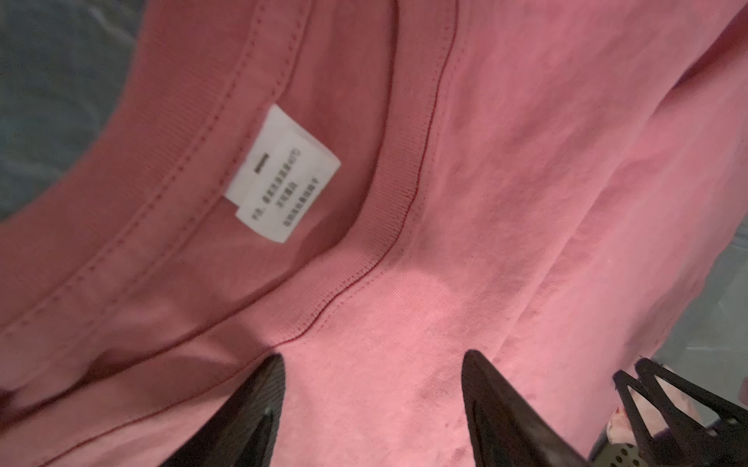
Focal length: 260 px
Does moving the t-shirt at (520, 221) to the image centre require increasing its x-coordinate? Return JSON. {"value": "no"}
Mirror this picture across its vertical midline: is the t-shirt at (520, 221) now right or left of centre? Return JSON. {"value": "left"}
